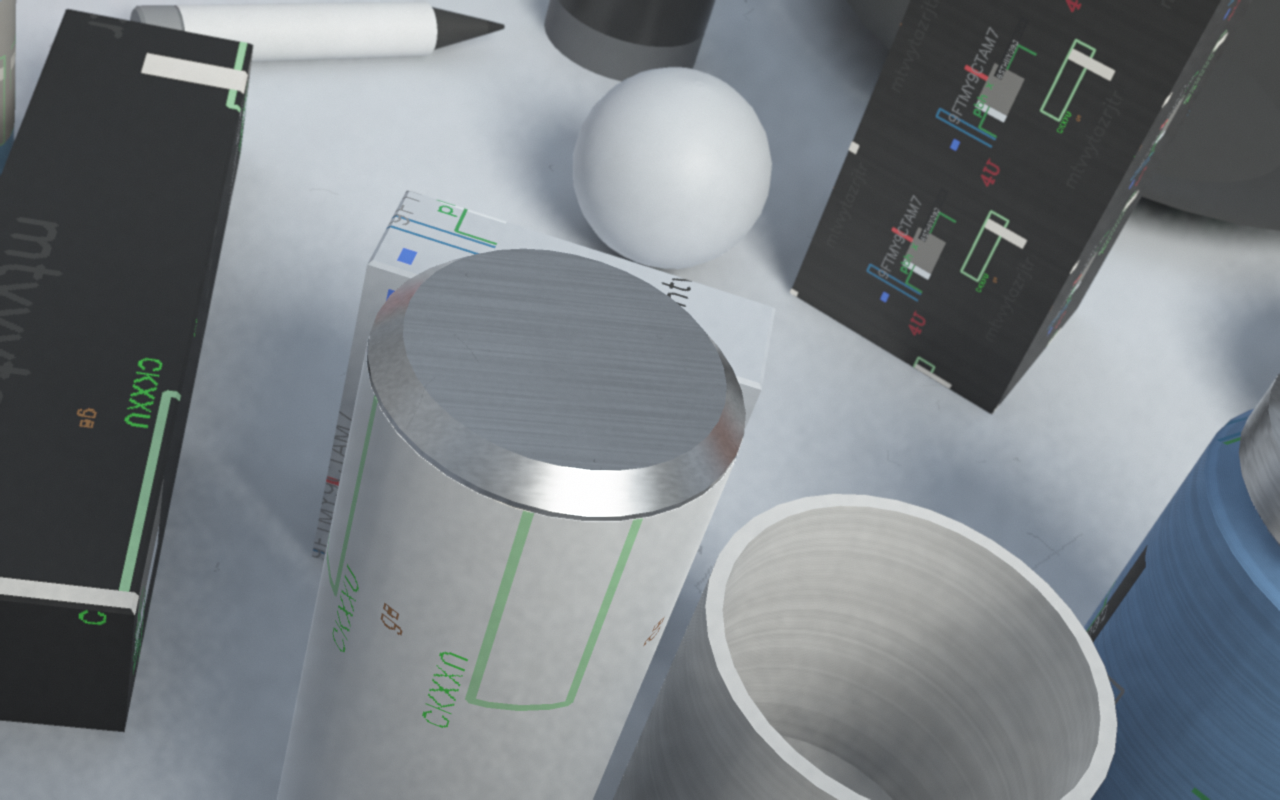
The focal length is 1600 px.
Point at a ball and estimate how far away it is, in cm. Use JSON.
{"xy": [671, 168], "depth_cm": 43.0}
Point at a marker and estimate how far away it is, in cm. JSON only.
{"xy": [324, 27], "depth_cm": 49.3}
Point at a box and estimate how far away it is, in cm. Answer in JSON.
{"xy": [103, 344], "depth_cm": 33.4}
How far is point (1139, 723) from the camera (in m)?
0.312
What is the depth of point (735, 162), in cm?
43.5
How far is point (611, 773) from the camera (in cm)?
33.3
